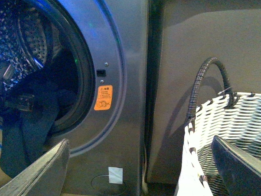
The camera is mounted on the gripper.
lateral gap to the orange sticker at (103, 98)	Left 4.9 centimetres
Euclidean distance to the woven white-and-black basket at (219, 122) from fingertips	32.3 centimetres
sideways move to the washing machine at (122, 83)	Left 0.9 centimetres
